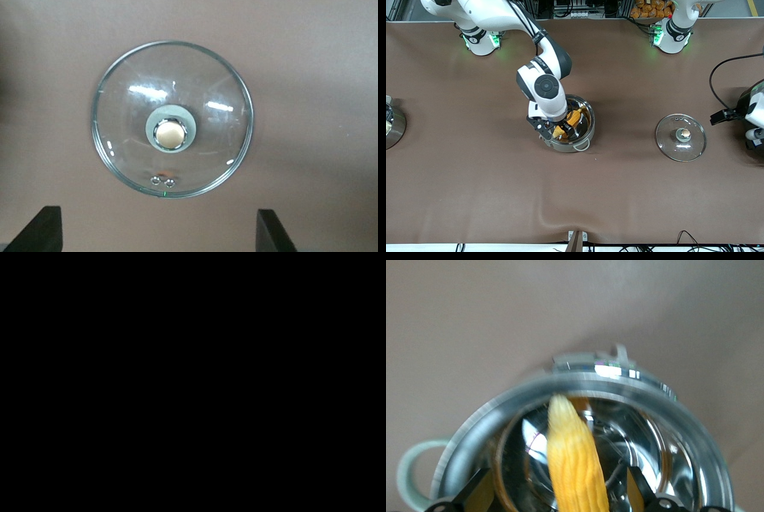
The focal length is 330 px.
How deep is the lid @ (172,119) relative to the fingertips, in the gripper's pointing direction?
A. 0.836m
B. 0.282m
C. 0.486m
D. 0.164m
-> B.
